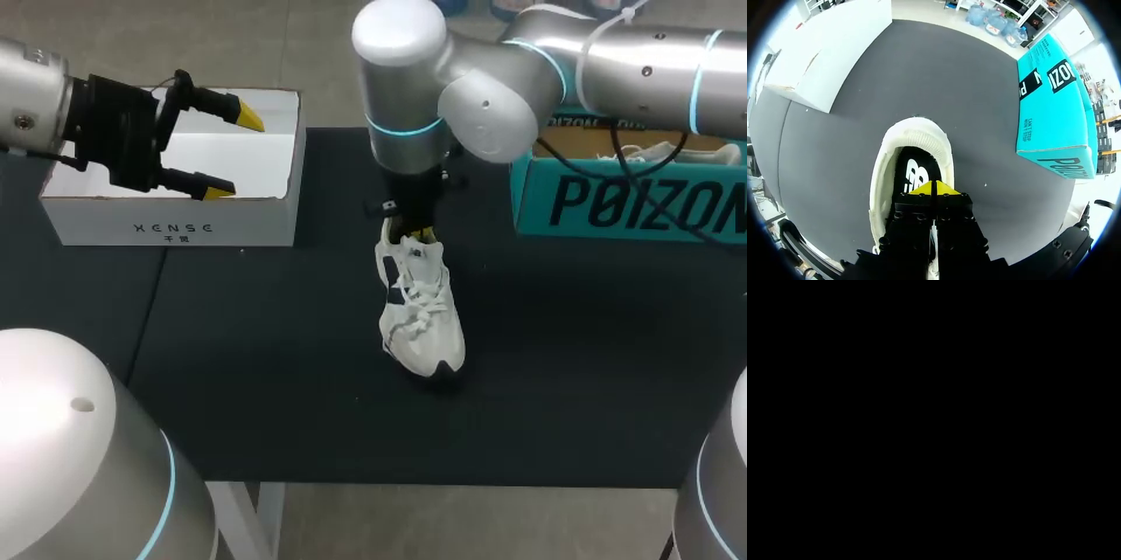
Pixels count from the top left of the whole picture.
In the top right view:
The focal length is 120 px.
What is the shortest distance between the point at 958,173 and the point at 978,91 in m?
0.155

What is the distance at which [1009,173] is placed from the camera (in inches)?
8.02

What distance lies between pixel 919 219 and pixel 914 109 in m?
0.159

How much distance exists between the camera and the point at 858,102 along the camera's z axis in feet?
0.579

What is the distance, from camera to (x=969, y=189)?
0.187 m

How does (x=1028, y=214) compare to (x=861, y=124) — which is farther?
(x=1028, y=214)

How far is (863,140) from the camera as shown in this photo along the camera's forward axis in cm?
17.1

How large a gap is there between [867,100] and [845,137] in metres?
0.073

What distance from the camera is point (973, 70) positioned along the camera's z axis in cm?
22.1

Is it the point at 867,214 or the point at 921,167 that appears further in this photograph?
the point at 867,214

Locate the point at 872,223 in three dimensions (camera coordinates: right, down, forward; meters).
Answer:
(-0.068, 0.093, 0.098)

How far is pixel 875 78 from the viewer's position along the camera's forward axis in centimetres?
18.7

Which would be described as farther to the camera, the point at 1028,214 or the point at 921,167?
the point at 1028,214

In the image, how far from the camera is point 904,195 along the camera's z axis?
8.0 cm

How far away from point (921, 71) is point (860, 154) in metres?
0.177

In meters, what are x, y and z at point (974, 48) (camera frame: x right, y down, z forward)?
(0.098, -0.218, 0.234)

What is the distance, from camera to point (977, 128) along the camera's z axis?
20.3cm
